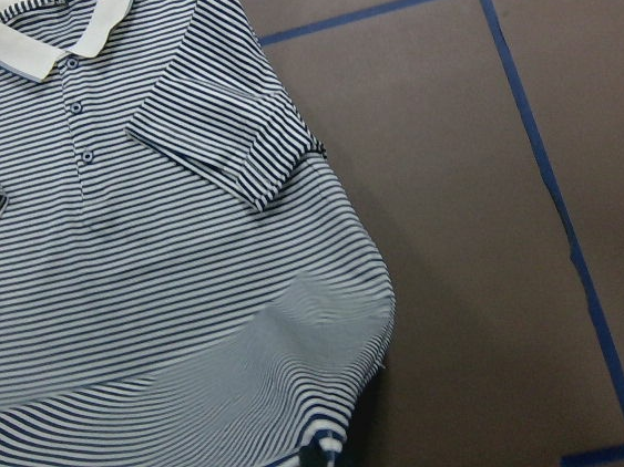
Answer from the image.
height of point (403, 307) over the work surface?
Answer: 0.0 cm
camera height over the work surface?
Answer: 43.2 cm
